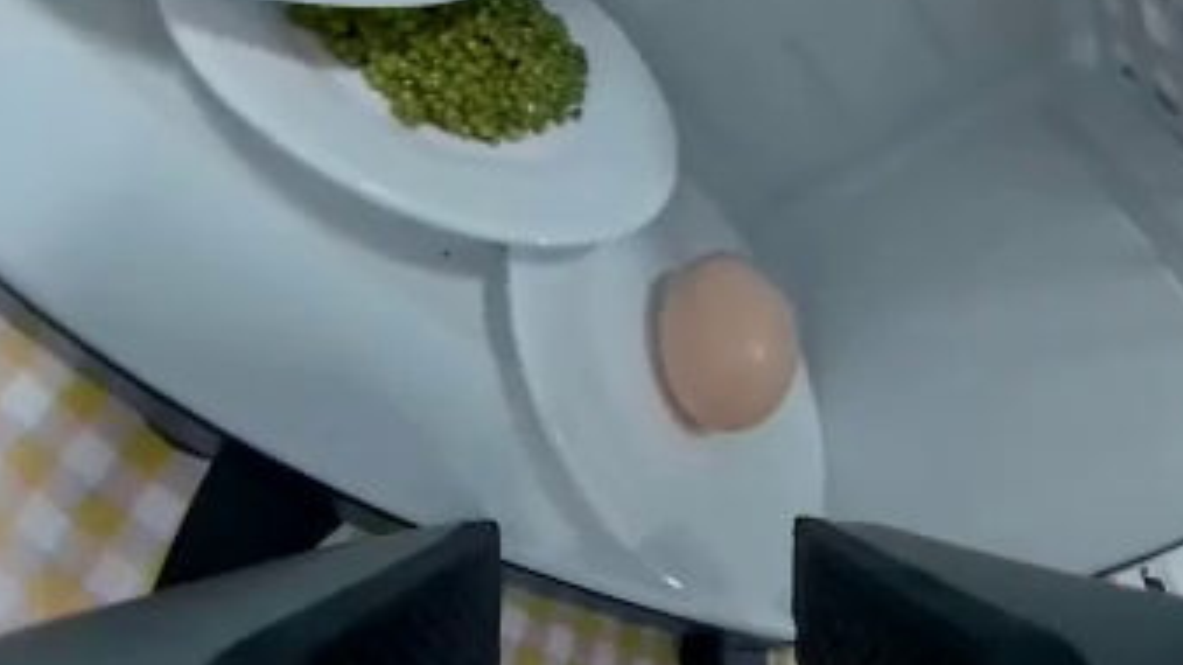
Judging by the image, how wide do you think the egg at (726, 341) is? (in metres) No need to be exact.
I'd estimate 0.04 m.
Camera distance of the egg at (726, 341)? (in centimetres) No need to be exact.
Roughly 15 cm.
